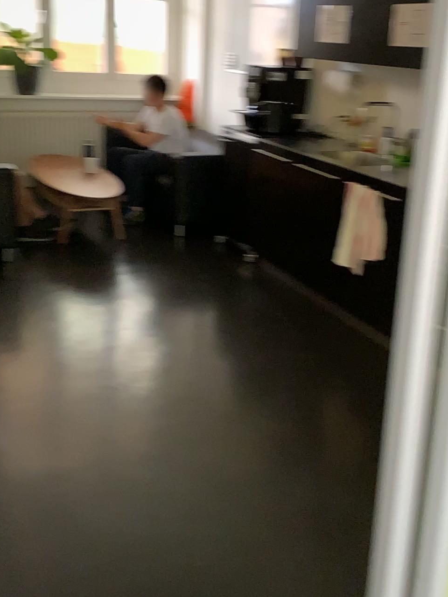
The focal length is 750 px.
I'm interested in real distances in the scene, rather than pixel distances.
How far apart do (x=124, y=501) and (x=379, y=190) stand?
2.13 meters

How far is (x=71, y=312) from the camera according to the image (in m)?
4.22

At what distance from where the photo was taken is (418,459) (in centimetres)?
120

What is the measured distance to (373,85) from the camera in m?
4.34

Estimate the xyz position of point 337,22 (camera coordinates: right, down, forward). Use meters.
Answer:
(0.70, -1.69, 4.42)

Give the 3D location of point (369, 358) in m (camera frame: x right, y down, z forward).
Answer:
(0.73, 0.30, 3.76)

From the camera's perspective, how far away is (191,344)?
154 inches

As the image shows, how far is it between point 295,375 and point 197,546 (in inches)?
51.4

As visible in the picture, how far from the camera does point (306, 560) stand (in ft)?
7.83

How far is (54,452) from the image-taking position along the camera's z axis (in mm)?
2906

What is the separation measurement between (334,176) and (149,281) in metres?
1.40

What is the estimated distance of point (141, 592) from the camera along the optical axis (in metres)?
2.24

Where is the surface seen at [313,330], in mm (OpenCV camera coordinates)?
(495, 174, 4135)

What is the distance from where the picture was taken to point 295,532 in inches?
98.9

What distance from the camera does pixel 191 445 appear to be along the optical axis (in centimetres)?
299
